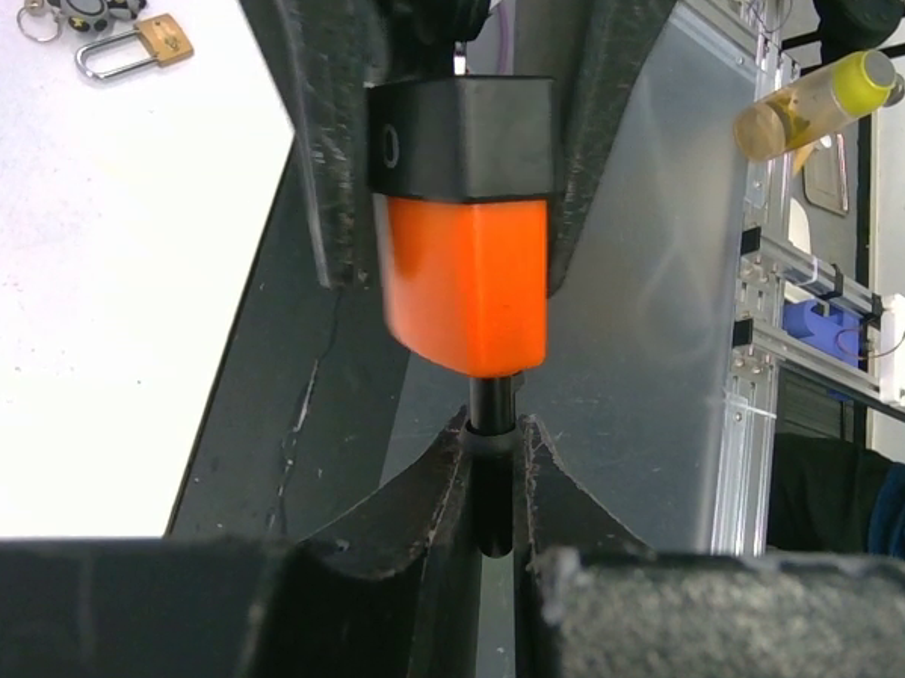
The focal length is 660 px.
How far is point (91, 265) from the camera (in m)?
0.424
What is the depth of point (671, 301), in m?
0.714
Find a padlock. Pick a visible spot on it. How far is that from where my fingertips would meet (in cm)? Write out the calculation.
Where the fingertips would meet: pixel (501, 423), depth ≈ 14.9 cm
Padlock: pixel (165, 40), depth ≈ 45.9 cm
Ahead = object depth - fingertip depth = 45.9 - 14.9 = 31.0 cm
Right of the fingertips ≈ -24.9 cm
Down from the fingertips ≈ -23.7 cm
Straight-line distance = √(ahead² + right² + down²) = √(31.0² + (-24.9)² + (-23.7)²) = 46.3 cm
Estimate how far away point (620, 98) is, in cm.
9.6
